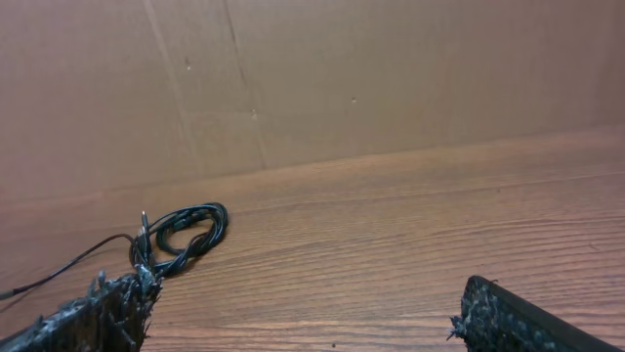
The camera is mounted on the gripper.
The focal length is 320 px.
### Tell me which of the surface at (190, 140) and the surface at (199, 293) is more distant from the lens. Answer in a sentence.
The surface at (190, 140) lies farther out.

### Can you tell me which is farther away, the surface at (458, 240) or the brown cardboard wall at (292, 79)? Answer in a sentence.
That's the brown cardboard wall at (292, 79).

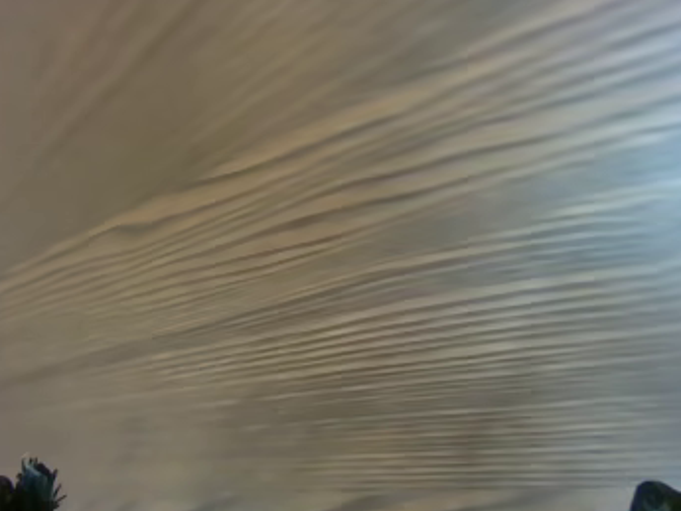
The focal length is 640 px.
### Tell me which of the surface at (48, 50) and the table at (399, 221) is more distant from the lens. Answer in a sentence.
The surface at (48, 50) lies farther out.

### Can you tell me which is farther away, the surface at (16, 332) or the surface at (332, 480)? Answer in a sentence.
That's the surface at (16, 332).

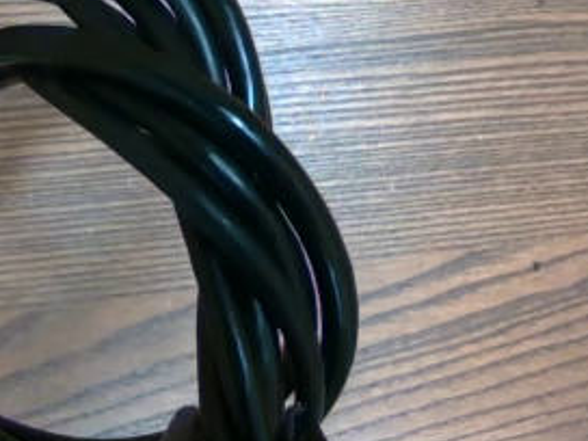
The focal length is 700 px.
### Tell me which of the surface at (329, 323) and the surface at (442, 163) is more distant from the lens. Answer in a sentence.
The surface at (442, 163) lies farther out.

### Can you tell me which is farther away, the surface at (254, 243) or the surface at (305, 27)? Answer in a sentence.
That's the surface at (305, 27).

